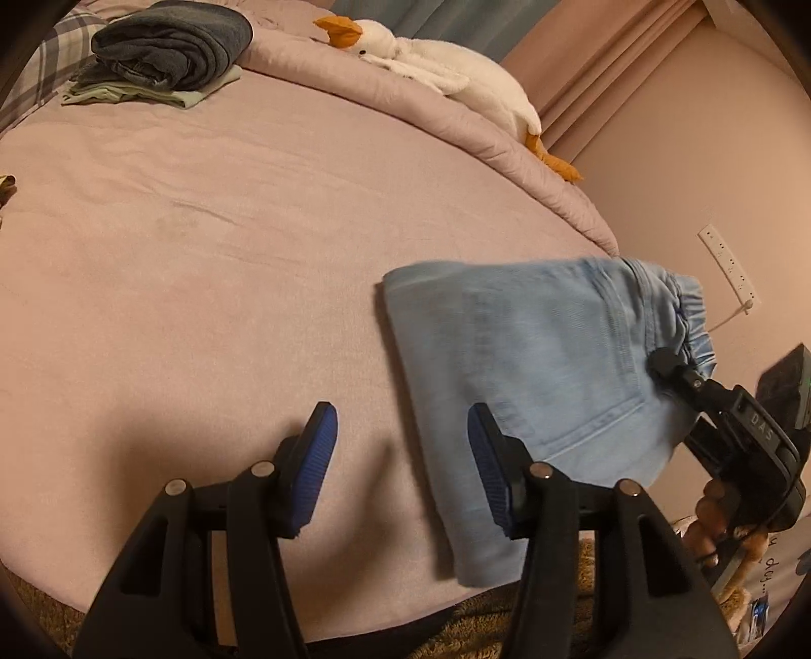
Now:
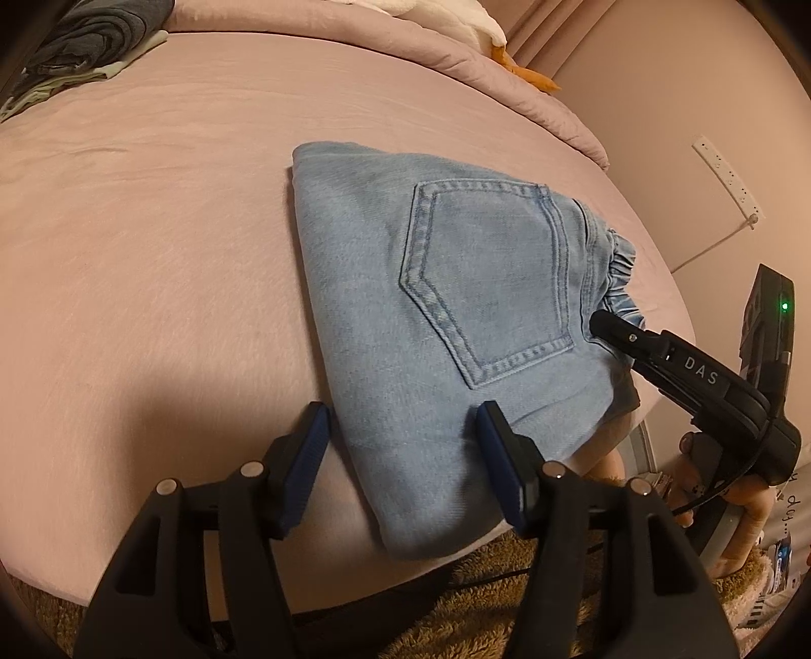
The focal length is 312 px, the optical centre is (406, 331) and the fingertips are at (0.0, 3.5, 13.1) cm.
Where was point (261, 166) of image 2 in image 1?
[364, 277]
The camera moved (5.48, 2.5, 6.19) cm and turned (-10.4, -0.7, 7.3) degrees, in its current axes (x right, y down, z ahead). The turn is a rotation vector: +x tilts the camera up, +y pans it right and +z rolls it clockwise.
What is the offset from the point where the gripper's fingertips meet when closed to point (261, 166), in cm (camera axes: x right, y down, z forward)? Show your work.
Same point in image 1: (364, 277)
Lens distortion: too large to triangulate
Depth ≈ 16.0 cm
Right of the camera ≈ -9.1 cm
Down from the camera ≈ -10.3 cm
Offset = (right, down, depth) - fingertips = (-9.1, -10.3, 16.0) - (0.0, 3.5, 13.1) = (-9.1, -13.8, 2.9) cm
Is that point where the fingertips would close? no
